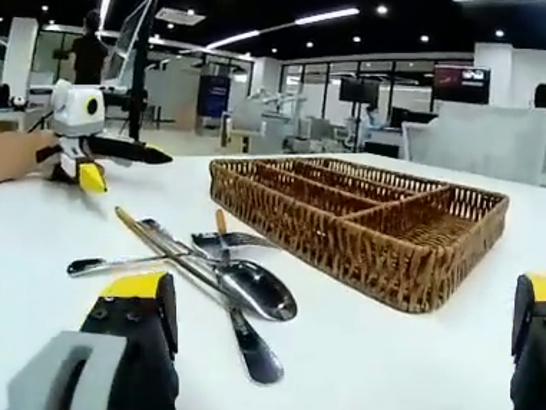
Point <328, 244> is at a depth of 252mm.
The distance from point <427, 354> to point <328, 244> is 123mm.
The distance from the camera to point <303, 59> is 5305mm.
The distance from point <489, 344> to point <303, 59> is 5909mm.
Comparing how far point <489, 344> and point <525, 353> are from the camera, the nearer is point <525, 353>.
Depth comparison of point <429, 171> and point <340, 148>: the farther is point <340, 148>.
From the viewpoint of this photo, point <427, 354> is 160mm away.
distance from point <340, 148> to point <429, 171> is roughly 4459mm
